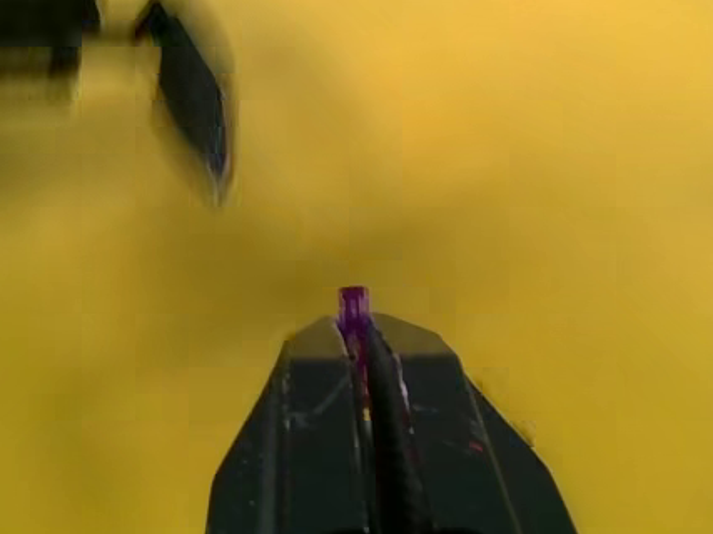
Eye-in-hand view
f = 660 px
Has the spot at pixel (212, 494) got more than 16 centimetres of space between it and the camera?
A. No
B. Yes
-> A
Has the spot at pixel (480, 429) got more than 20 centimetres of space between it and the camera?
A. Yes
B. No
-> B
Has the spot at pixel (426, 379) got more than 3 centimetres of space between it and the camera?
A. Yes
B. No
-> A
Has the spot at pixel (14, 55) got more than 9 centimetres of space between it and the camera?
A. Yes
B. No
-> A
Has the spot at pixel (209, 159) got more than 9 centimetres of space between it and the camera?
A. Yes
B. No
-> A
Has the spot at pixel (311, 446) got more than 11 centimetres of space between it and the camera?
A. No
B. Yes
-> A
